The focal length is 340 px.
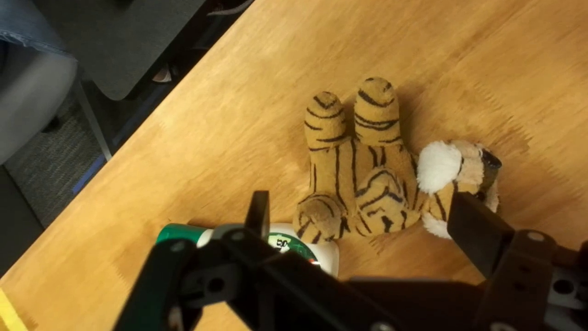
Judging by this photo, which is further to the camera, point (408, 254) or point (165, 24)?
point (165, 24)

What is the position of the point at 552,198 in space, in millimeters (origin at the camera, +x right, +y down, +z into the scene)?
(173, 21, 228)

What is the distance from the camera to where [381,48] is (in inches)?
9.93

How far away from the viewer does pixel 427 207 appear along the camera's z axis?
0.210 meters

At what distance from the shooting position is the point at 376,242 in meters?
0.263

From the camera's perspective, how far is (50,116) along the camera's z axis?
80.5 centimetres

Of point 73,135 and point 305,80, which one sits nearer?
point 305,80

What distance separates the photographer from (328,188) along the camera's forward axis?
21.6 cm

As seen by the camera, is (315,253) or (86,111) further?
(86,111)

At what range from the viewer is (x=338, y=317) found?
0.072 metres

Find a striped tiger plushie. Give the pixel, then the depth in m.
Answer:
(367,183), 0.176 m

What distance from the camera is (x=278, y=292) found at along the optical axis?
8.8 cm

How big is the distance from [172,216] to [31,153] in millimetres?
1463

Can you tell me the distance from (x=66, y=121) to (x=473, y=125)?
59.31 inches

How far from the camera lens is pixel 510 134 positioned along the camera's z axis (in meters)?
0.233

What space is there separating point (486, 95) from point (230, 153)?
0.663 ft

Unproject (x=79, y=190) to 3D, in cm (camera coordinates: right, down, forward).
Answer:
(-86.0, 9.1, 134.4)

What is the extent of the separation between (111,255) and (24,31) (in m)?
0.442
